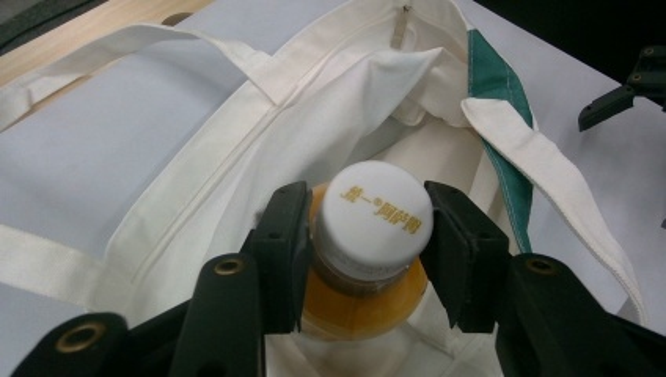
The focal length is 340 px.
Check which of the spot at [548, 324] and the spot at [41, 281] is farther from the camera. The spot at [41, 281]
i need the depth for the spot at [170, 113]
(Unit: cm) 28.4 centimetres
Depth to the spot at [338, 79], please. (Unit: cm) 20.8 centimetres
